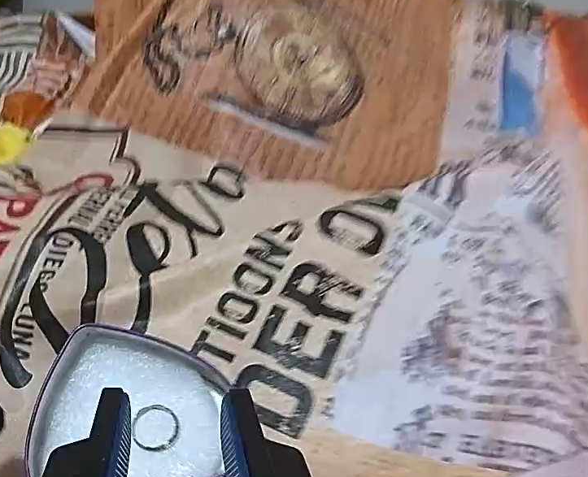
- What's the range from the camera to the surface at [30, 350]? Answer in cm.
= 24.1
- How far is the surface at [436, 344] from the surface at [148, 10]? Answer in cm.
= 40.2
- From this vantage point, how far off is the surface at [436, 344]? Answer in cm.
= 25.5
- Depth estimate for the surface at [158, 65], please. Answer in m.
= 0.447
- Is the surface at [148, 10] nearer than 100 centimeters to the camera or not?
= Yes.
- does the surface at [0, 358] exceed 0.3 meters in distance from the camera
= No.
